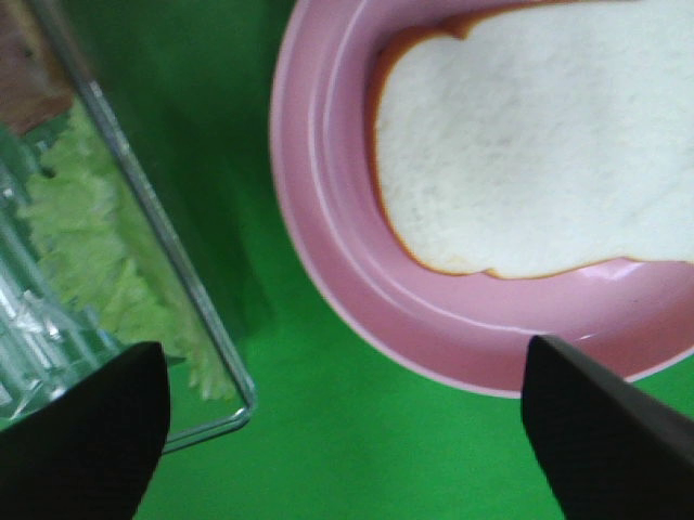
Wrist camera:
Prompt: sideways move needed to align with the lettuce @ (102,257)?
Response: left by 9.5 cm

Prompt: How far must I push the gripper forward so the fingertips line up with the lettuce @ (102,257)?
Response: 9.7 cm

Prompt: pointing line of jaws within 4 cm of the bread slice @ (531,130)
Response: nope

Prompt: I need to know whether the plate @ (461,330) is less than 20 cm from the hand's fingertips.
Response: yep

